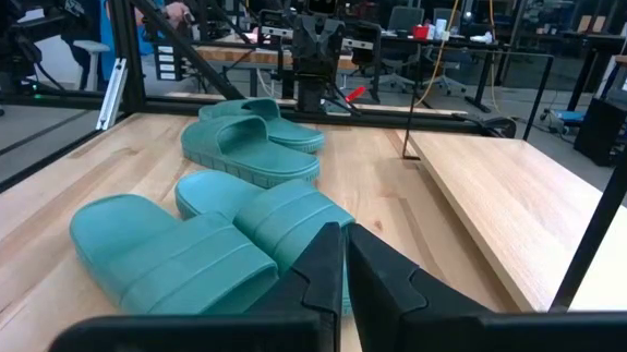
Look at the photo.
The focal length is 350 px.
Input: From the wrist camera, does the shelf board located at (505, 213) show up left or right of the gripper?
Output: right
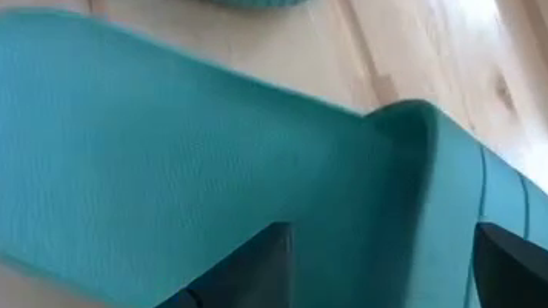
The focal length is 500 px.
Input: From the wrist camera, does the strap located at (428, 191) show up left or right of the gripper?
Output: right
